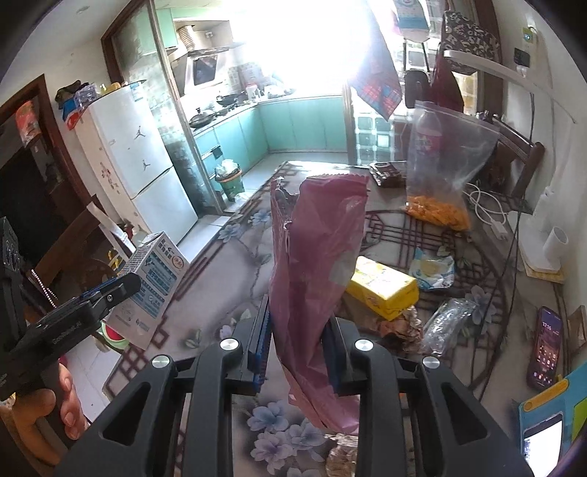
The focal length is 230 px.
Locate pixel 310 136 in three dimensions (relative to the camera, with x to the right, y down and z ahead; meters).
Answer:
(0.208, -1.373, 2.563)

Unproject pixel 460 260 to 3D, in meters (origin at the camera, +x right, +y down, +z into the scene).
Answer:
(0.332, 0.026, 0.360)

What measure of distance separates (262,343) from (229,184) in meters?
2.131

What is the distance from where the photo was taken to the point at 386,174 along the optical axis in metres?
0.561

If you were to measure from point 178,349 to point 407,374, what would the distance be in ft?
1.291

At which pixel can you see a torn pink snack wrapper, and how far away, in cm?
(316, 264), 8.7 cm

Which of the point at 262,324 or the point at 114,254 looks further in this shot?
the point at 114,254

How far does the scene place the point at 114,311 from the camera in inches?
5.54

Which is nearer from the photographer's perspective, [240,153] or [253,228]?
[253,228]

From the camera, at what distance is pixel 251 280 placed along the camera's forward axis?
0.426 metres

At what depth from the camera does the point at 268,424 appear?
0.236 metres

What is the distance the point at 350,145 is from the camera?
1.109 m

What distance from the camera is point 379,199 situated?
0.535 m

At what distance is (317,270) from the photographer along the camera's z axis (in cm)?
8.7

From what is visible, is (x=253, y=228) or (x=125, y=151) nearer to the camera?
(x=253, y=228)

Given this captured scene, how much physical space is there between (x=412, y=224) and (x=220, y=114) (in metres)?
2.368

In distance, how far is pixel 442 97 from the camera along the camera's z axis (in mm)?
606

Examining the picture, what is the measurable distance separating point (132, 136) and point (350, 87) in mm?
1489
